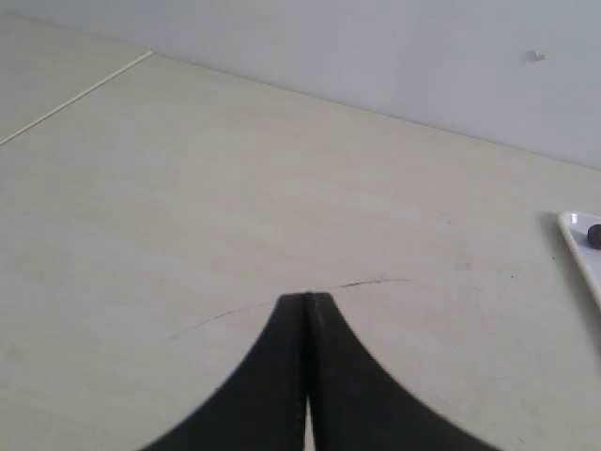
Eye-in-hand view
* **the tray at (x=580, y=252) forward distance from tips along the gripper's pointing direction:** 30.6 cm.
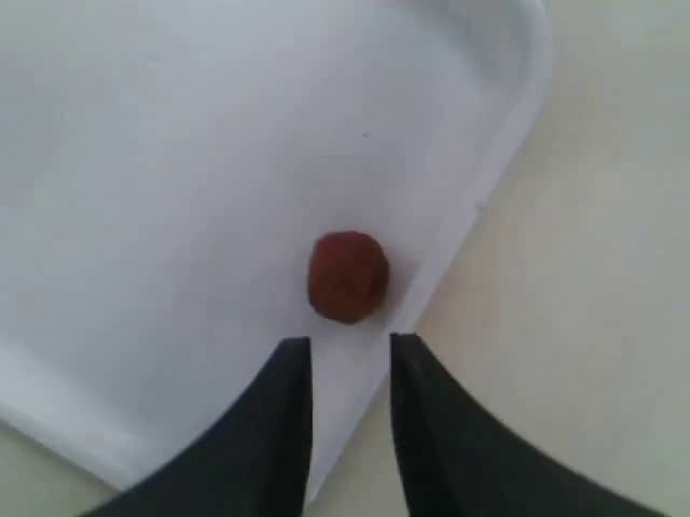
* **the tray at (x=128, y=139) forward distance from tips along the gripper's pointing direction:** 6.6 cm.
